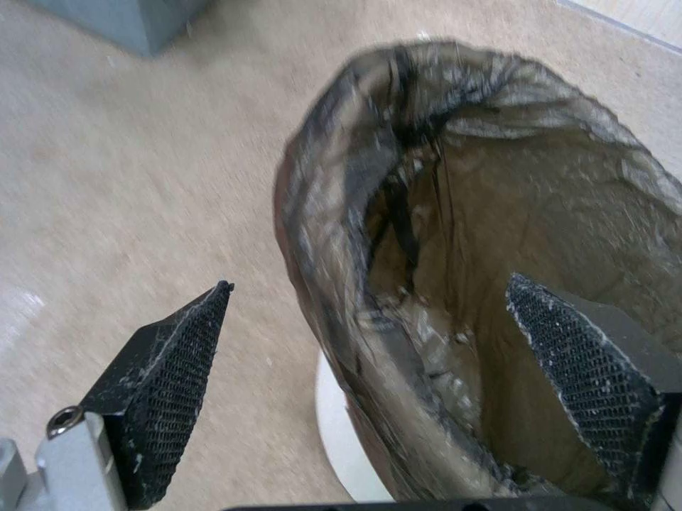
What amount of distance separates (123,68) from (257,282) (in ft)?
1.165

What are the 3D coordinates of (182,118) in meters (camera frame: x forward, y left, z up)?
(0.510, 0.229, 0.158)

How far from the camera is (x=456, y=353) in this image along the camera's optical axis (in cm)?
40.6

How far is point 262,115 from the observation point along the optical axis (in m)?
0.541

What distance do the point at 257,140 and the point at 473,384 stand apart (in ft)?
1.264

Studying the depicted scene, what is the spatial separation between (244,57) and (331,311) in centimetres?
52.9

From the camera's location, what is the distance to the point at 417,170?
29.8 centimetres

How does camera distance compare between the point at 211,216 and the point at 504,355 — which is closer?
the point at 504,355

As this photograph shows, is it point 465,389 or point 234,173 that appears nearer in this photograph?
point 465,389

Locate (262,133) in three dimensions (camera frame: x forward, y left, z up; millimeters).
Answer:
(527, 115, 146)

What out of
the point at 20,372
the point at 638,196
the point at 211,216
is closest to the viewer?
the point at 638,196

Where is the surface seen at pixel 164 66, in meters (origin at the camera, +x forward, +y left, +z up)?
(0.550, 0.277, 0.234)

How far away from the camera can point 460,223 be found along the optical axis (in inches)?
13.30

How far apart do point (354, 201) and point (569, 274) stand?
0.212 m

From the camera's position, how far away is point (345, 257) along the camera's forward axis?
0.552 feet

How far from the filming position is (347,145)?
195mm

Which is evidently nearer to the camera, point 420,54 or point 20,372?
point 420,54

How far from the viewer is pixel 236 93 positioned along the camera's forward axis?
1.803ft

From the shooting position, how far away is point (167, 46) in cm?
57.1

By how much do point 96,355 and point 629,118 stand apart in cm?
106.5

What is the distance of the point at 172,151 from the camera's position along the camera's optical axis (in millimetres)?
483

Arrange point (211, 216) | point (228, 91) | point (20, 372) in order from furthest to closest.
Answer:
point (228, 91) → point (211, 216) → point (20, 372)

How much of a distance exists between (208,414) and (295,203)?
230mm
